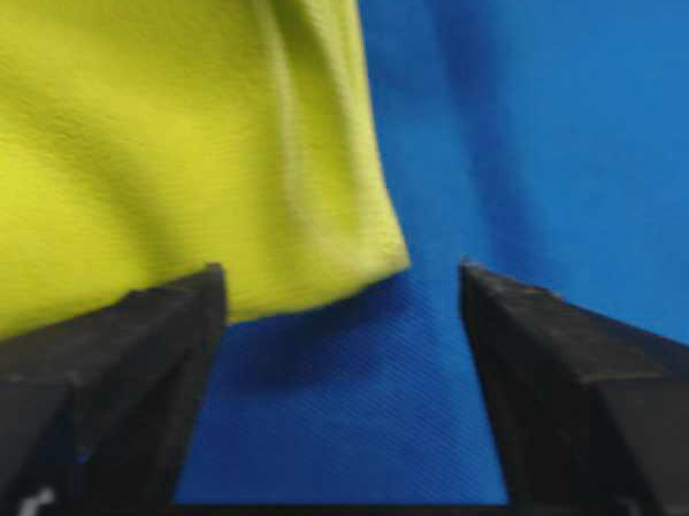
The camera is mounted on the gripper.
Depth check: is point (548,251) in front of point (507,414) from the camera's point of view?

no

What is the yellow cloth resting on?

The yellow cloth is lying on a blue fabric surface.

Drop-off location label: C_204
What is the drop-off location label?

The drop-off location label is C_204.

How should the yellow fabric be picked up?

Pinch it gently by a corner

Quick one: depth of the towel seen at (155,137)? Roughly is fine.

17cm

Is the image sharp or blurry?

Blurry

Say how far the towel seen at (155,137) is from point (274,191). Roughly is fine.

3cm

